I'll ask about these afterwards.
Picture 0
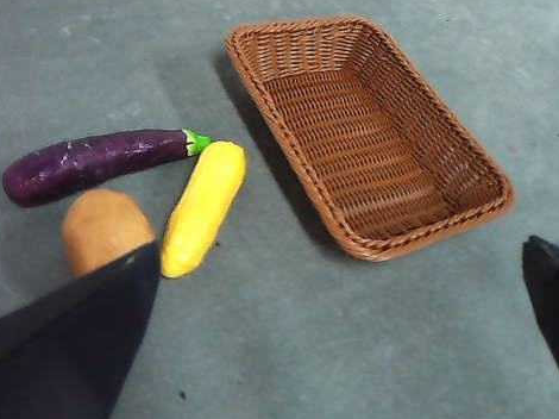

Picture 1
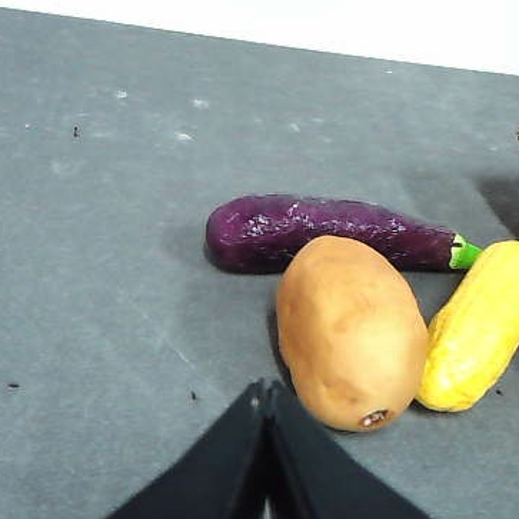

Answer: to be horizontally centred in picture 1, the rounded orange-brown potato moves left.
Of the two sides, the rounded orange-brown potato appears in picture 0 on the left.
